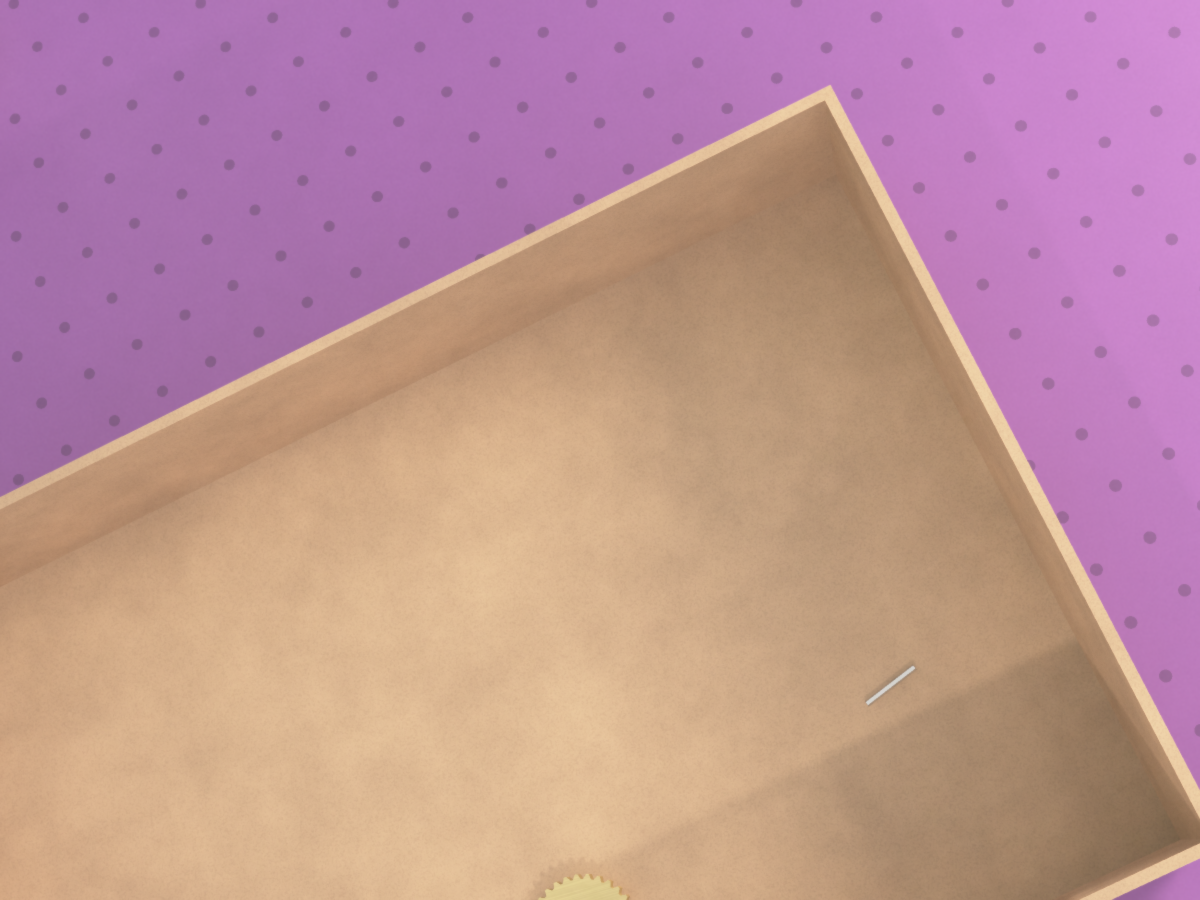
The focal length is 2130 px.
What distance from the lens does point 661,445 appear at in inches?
44.58

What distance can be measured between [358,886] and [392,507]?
20.1 centimetres

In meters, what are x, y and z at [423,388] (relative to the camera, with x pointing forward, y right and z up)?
(1.158, -0.096, 0.034)

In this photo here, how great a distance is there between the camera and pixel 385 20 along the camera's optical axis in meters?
1.205

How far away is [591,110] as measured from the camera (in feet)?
3.858

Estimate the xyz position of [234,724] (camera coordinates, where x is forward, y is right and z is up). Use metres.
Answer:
(1.140, -0.196, -0.147)

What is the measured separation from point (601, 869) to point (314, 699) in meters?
0.179

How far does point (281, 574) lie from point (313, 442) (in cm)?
7.4

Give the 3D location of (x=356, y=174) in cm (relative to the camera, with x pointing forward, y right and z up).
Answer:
(119.0, -13.6, 15.4)

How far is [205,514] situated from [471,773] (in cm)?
20.6

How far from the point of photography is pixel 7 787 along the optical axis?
1.153m

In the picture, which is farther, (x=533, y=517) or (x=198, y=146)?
(x=198, y=146)

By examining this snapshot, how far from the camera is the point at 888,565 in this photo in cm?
110.2

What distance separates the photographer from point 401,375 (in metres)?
1.139

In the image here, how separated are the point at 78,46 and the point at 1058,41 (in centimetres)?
55.6

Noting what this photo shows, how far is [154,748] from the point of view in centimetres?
114.4

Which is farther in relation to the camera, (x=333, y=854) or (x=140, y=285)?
(x=140, y=285)

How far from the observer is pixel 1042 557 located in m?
1.055

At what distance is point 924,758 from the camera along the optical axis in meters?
1.081

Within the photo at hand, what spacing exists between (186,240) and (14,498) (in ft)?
0.685
